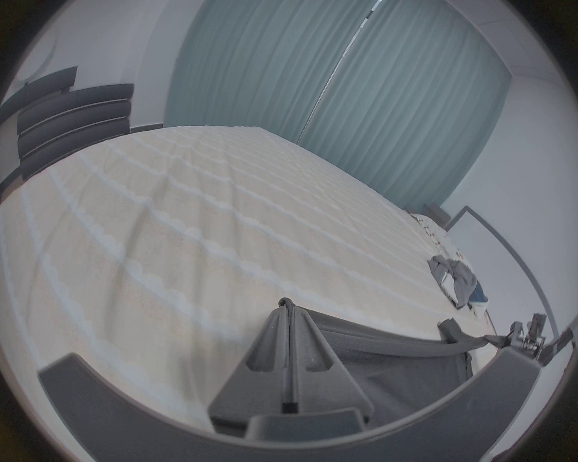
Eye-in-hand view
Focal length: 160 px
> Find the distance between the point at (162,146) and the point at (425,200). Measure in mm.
~2197 mm.
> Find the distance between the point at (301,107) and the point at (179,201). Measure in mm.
~1456 mm.
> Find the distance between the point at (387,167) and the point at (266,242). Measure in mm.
~1597 mm.
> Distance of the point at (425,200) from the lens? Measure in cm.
~141.2 cm.
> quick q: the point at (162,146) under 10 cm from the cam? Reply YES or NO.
NO.
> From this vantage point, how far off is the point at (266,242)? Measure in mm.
~226 mm.
